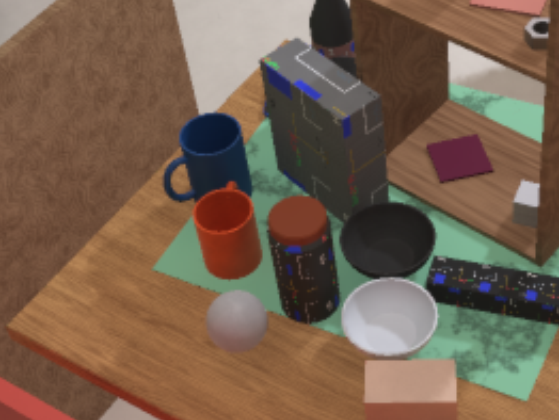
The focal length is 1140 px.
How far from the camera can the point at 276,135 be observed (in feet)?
4.737

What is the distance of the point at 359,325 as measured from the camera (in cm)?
130.4

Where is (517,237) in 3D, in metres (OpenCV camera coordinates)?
(0.286, 0.033, 1.363)

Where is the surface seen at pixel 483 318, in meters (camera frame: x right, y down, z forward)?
(0.233, 0.124, 1.299)

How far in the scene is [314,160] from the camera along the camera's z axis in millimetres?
1391

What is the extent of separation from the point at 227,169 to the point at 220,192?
0.046 meters

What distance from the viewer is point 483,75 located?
256.7 cm

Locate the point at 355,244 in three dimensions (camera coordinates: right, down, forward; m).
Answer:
(0.092, 0.041, 1.379)

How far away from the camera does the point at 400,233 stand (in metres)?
1.390

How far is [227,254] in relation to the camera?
53.18 inches

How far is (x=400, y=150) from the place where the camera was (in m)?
1.487

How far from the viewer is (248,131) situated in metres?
1.562

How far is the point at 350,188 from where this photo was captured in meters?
1.355
